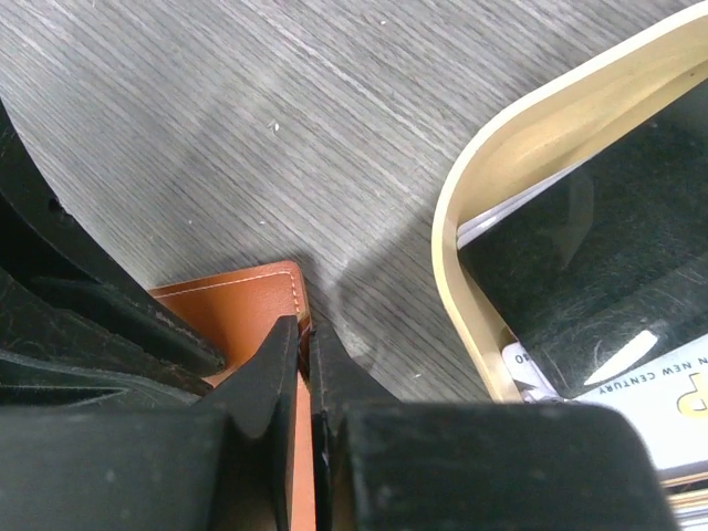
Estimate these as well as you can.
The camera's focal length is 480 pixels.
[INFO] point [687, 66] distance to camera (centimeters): 12.3
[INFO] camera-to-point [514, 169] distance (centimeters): 13.8
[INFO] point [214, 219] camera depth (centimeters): 18.5
